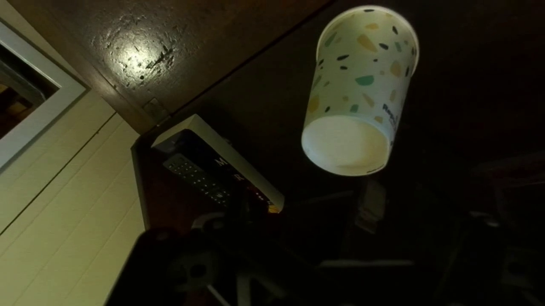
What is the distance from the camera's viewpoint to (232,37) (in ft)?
1.02

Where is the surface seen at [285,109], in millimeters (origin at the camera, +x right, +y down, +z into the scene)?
(13, -54, 362)

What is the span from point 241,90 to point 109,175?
27.74 inches

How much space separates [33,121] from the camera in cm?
79.8

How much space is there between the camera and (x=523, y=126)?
28.2cm

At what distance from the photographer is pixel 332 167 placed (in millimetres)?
236

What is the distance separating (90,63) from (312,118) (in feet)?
1.17

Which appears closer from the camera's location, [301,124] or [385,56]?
[385,56]

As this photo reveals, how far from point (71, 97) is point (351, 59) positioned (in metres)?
0.91

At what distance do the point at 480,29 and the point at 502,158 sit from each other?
0.486 feet

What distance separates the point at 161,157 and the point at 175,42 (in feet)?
0.76

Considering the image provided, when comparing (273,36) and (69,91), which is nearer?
(273,36)

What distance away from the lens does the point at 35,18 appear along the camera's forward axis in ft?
1.29

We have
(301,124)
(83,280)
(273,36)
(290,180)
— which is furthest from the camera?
(83,280)

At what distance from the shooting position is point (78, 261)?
0.79 m

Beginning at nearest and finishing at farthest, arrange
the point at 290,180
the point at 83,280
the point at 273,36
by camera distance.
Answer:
the point at 273,36, the point at 290,180, the point at 83,280

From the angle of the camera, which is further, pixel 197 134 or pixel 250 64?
pixel 197 134

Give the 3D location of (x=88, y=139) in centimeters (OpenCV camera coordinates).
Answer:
(-52.6, -4.6, 88.3)

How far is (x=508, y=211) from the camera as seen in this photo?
317mm

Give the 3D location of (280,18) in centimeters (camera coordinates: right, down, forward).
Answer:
(0.6, -12.3, 28.0)

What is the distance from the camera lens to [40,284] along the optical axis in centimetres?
72.6

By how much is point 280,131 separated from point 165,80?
15.7cm

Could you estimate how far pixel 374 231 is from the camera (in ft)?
0.75
